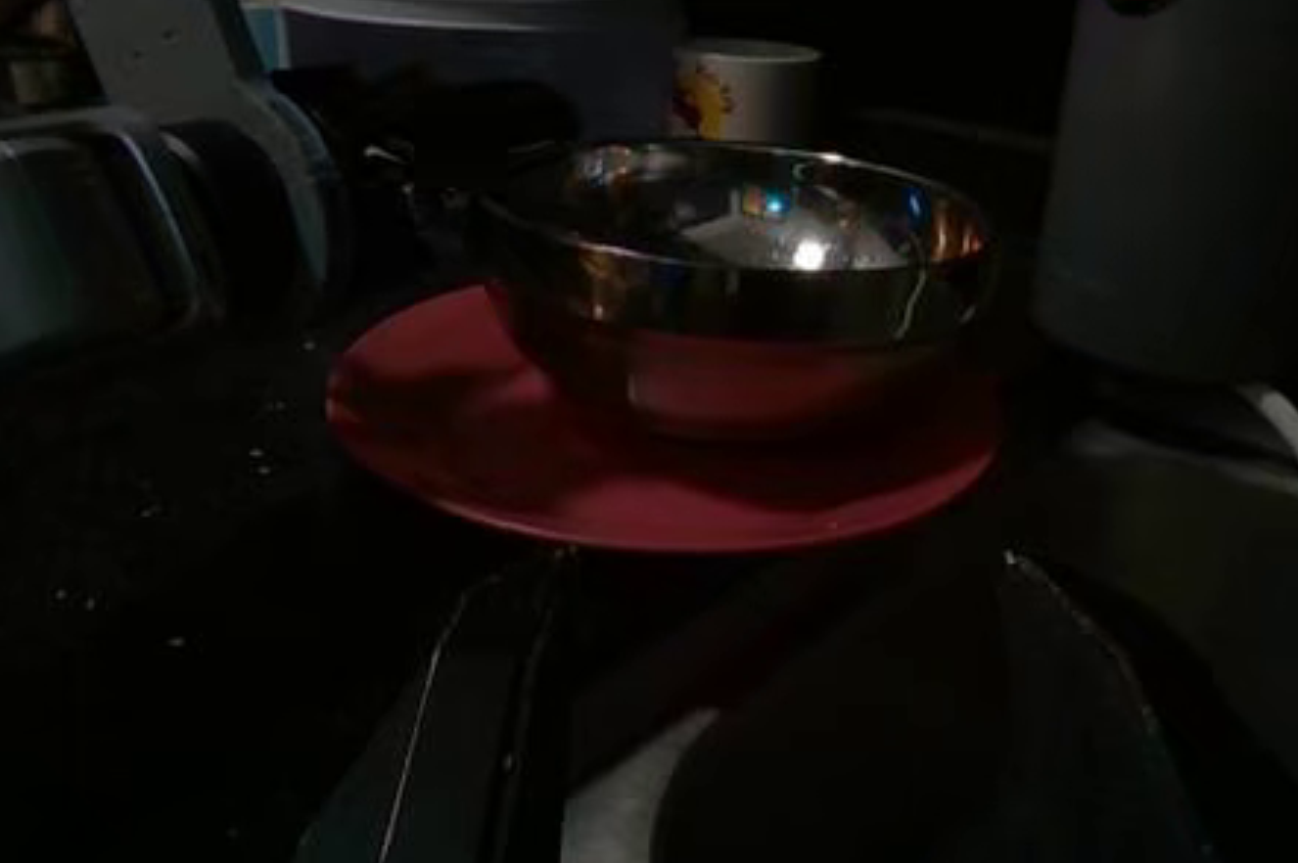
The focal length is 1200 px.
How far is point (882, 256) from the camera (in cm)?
41.3
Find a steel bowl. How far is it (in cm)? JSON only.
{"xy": [615, 259], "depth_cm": 30.6}
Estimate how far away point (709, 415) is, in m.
0.33
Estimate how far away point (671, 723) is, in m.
0.31
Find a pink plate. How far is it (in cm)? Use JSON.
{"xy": [439, 406], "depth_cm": 36.9}
